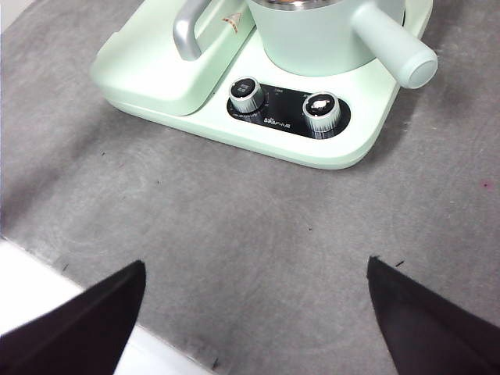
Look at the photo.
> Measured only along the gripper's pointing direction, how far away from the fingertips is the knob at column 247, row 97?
10.2 in more.
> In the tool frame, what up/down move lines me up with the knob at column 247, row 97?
Shift 1.1 in up.
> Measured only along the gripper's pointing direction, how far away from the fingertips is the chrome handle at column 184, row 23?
11.5 in more.
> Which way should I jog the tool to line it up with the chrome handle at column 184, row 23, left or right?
Hmm, left.
